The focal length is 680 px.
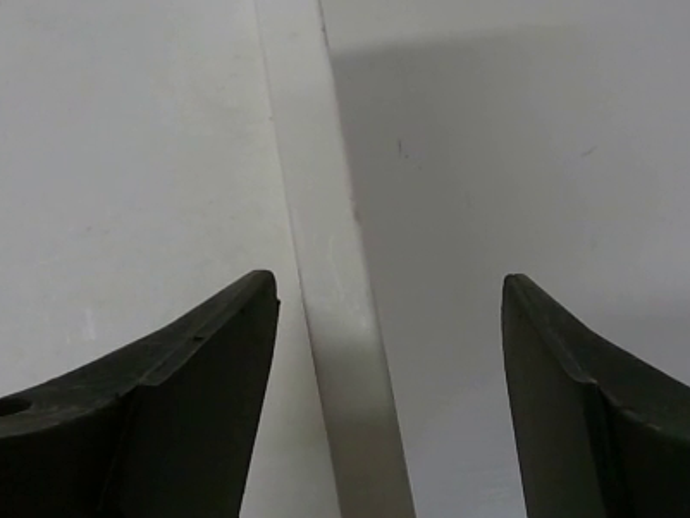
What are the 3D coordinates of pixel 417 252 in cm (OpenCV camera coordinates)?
(4.5, -0.5, 42.0)

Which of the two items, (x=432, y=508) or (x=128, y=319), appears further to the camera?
(x=432, y=508)

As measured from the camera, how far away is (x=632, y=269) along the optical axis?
0.416 meters

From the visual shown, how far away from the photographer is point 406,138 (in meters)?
0.430

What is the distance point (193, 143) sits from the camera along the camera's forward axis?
7.18 inches

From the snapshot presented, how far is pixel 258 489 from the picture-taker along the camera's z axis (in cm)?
17.0

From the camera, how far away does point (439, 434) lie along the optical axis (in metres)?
0.407

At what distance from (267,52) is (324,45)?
0.041 ft

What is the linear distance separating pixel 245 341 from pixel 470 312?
11.95 inches

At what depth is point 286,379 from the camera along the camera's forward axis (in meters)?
0.173

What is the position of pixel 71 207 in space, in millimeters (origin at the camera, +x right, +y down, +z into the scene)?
(-70, -14, 181)

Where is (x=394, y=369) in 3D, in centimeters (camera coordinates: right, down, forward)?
(3.1, 6.6, 41.2)

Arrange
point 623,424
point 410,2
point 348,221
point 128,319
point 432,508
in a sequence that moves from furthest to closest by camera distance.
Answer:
point 410,2, point 432,508, point 128,319, point 348,221, point 623,424

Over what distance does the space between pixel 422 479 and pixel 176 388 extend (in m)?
0.337

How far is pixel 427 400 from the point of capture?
409 mm

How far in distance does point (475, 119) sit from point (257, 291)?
1.071 ft

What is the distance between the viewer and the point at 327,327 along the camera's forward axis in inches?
5.52

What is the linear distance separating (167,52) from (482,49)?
0.979 ft

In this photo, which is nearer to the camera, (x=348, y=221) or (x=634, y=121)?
(x=348, y=221)

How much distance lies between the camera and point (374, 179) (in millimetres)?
427

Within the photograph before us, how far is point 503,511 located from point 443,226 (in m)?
0.173

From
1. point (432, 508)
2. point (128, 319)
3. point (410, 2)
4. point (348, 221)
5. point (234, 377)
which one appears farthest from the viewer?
point (410, 2)

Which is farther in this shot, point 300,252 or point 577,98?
point 577,98
